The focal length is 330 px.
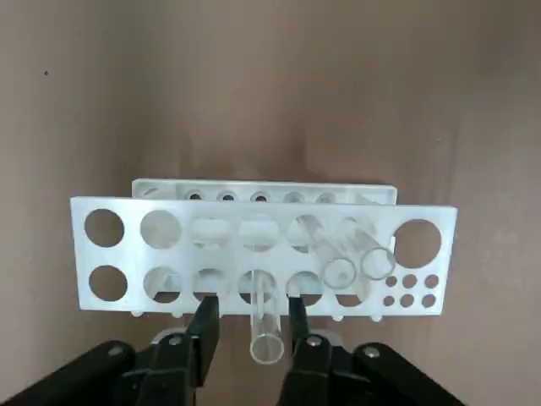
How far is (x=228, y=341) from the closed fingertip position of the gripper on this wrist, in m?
0.17

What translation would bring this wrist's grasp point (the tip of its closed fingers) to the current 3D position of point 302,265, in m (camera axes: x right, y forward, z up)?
(0.026, 0.036, 0.017)

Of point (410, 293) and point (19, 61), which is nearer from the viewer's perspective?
point (410, 293)

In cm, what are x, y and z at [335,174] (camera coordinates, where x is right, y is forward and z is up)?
(5.4, 28.0, 2.8)

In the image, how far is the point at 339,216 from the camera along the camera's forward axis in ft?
0.61

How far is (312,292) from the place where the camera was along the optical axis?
0.659 ft

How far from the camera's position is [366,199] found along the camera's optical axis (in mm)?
276

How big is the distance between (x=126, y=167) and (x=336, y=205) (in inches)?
7.34

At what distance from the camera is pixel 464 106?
271 millimetres

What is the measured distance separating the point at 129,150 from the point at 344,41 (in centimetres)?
19.6

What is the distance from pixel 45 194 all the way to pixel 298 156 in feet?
0.72

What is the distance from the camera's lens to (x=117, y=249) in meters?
0.19

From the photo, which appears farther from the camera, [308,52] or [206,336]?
[308,52]

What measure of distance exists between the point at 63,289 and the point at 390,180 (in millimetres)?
309

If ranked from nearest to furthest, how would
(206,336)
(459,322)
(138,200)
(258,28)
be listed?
(206,336) → (138,200) → (258,28) → (459,322)

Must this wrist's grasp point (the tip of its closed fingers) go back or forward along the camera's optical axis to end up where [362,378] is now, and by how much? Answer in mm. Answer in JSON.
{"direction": "back", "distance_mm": 60}

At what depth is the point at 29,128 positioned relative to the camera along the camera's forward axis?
0.27m

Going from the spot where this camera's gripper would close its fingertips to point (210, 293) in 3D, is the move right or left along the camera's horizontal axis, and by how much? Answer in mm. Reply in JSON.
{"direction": "left", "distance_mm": 29}

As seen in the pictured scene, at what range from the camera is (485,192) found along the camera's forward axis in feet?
0.94

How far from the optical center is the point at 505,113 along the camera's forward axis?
10.72 inches

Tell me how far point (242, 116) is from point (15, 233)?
0.736 ft

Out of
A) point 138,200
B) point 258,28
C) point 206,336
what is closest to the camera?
point 206,336

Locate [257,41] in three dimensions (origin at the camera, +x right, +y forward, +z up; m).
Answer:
(-0.012, 0.258, 0.131)

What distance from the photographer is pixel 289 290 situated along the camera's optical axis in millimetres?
198

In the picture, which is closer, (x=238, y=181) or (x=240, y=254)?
(x=240, y=254)

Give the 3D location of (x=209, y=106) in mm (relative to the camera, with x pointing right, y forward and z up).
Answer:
(-51, 268, 82)

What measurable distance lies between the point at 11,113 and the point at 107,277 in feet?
0.52
